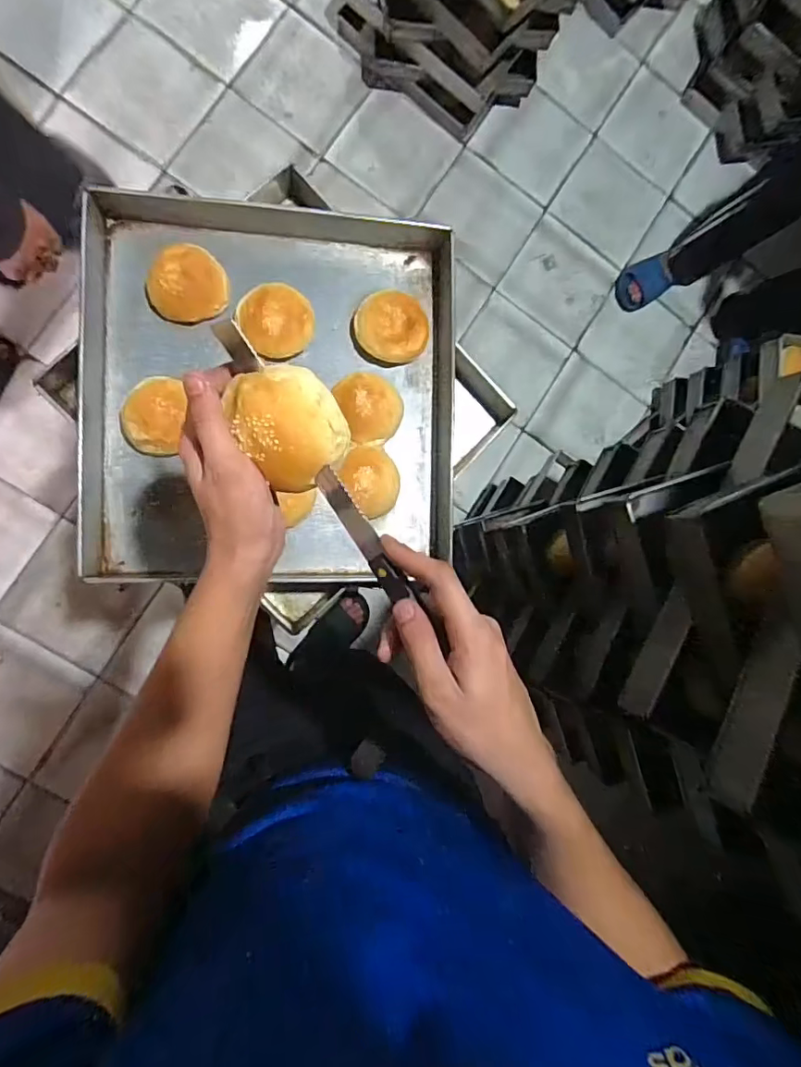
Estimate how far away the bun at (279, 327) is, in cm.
68.1
